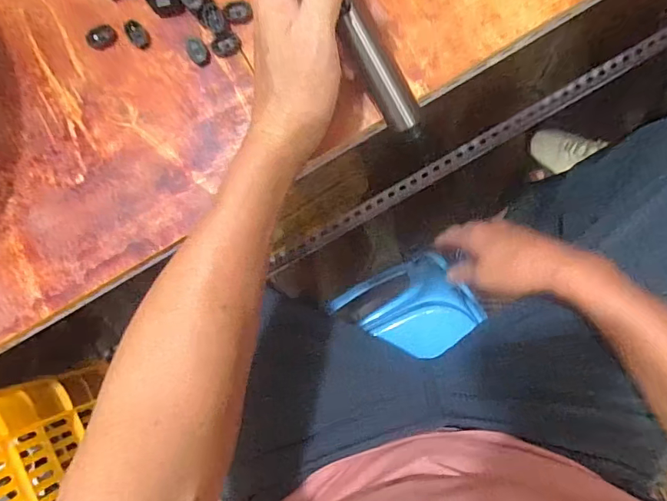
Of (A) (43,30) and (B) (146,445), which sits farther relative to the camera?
(A) (43,30)

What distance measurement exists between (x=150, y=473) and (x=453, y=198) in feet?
2.585

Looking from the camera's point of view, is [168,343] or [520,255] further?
[520,255]

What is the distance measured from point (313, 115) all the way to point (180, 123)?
12.9cm

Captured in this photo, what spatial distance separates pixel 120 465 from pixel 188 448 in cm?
3.3

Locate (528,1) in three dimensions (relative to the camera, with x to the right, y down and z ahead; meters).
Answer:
(0.141, -0.180, 0.330)

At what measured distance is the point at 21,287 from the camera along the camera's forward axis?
36.0 cm

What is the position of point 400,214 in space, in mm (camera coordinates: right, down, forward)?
(141, -75, 956)

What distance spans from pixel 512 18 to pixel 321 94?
0.165m

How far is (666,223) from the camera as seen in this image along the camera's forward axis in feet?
1.426

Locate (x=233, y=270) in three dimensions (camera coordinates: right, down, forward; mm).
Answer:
(-60, 12, 273)

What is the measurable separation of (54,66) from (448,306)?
478 mm

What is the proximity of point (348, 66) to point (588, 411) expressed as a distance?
359 mm

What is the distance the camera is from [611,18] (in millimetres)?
983

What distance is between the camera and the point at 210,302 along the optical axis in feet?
0.862

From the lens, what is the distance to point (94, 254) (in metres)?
0.359

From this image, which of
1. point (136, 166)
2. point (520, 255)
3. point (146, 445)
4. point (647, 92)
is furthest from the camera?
point (647, 92)

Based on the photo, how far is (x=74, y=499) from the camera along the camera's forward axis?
219mm

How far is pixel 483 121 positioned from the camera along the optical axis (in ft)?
3.230

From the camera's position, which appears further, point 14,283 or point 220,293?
point 14,283

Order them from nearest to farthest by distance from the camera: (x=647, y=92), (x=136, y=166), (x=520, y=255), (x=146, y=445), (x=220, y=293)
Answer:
(x=146, y=445) → (x=220, y=293) → (x=136, y=166) → (x=520, y=255) → (x=647, y=92)

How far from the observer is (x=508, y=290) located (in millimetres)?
424

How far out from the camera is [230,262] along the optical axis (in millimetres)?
272
